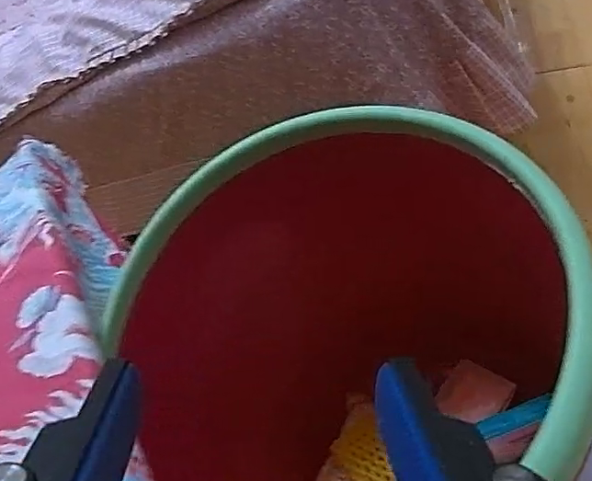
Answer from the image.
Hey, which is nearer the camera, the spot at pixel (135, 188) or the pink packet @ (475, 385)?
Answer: The pink packet @ (475, 385)
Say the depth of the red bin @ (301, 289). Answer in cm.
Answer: Roughly 35.4 centimeters
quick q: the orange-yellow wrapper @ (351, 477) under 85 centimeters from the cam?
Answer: Yes
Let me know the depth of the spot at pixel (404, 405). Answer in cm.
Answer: Roughly 10.4 centimeters
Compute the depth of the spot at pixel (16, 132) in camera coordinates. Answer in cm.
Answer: Roughly 84.0 centimeters
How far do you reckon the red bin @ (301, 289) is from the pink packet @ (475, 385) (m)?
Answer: Roughly 0.146 meters
